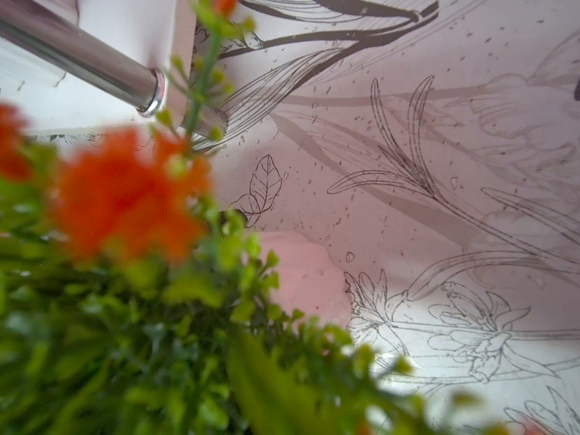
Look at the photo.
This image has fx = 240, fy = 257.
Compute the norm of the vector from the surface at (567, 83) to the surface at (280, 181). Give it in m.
About 0.155 m.
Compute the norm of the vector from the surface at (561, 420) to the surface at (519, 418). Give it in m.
About 0.014 m.
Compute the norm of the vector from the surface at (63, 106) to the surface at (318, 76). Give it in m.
About 0.244 m.
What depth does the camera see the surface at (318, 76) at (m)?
About 0.174 m.
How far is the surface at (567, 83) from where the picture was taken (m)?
About 0.117 m.
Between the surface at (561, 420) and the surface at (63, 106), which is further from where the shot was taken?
The surface at (63, 106).
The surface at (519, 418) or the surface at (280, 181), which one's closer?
The surface at (519, 418).
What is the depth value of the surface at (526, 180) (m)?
About 0.123 m.
